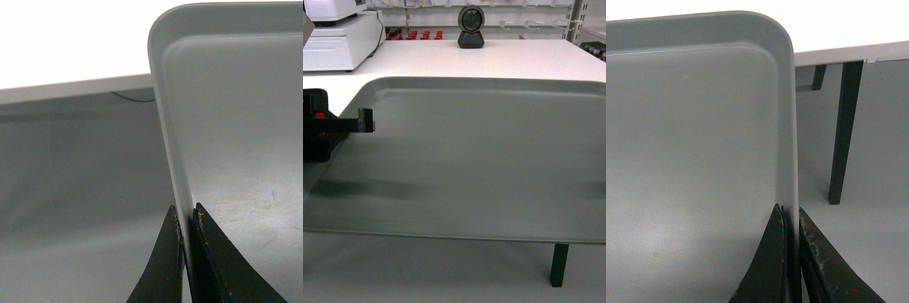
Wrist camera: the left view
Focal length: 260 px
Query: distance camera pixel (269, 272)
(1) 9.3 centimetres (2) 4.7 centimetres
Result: 1
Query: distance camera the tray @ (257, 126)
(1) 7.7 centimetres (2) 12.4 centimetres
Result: 2
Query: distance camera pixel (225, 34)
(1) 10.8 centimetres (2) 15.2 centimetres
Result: 2
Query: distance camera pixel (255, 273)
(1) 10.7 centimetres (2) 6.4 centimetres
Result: 2
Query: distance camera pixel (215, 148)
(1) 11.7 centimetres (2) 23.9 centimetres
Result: 1
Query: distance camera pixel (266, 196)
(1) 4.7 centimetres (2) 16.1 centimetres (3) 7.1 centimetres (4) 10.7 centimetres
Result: 4
